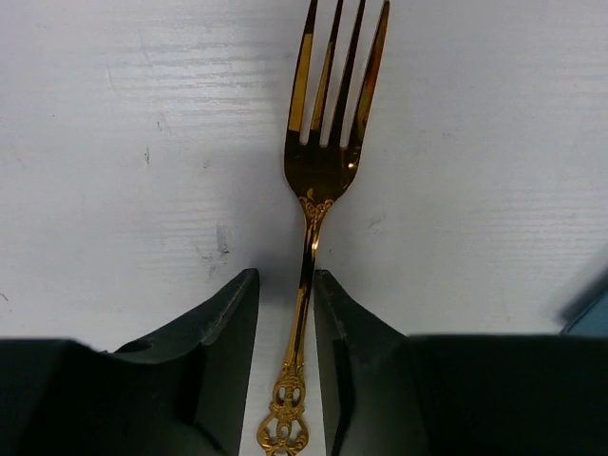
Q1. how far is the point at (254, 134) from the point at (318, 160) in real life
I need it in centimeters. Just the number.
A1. 2.4

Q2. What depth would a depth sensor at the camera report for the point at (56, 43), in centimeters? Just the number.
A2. 11.7

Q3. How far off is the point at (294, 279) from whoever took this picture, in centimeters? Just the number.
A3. 15.0

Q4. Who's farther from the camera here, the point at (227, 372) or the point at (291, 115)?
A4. point at (291, 115)

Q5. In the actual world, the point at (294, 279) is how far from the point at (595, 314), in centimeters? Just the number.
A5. 12.3

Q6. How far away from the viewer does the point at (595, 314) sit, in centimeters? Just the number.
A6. 14.9

